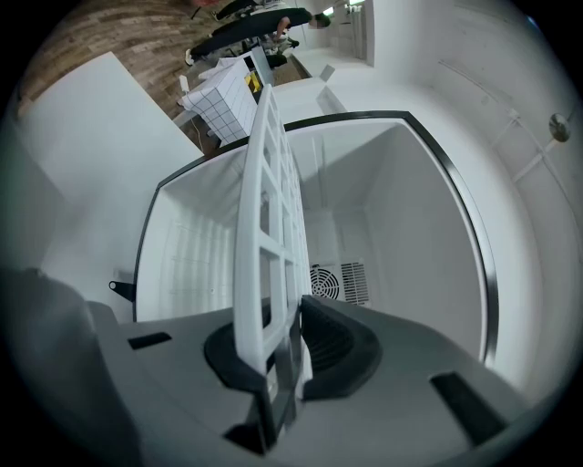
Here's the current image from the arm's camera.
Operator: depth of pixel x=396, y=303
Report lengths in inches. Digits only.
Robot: 7.4
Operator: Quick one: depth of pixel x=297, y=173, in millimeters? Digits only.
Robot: 207
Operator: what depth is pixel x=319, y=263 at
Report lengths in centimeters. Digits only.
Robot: 29.1
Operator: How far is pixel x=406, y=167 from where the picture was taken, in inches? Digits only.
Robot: 5.5
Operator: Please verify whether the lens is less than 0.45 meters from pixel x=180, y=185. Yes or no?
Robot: yes
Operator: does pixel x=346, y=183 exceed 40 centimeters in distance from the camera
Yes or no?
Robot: no
